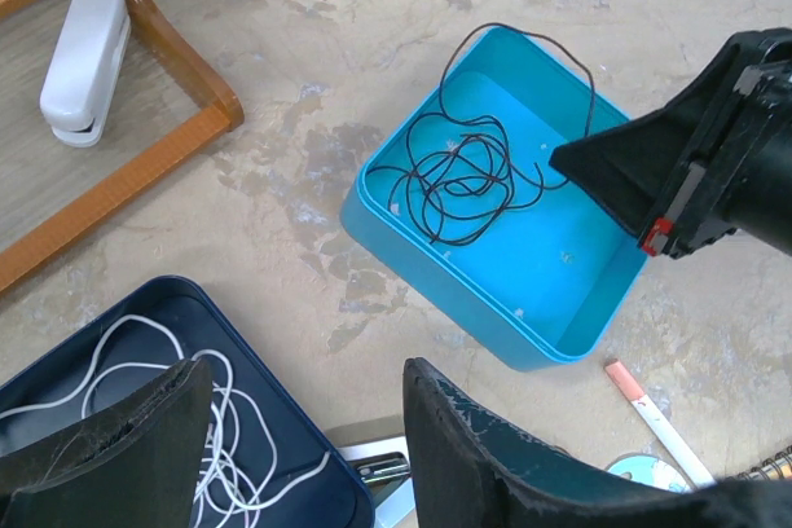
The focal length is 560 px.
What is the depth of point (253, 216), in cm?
38.7
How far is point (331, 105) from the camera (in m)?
0.42
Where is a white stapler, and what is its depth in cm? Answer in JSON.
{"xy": [86, 58], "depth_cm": 33.5}
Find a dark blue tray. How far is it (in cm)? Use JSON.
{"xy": [321, 497], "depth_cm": 34.0}
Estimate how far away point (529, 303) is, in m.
0.41
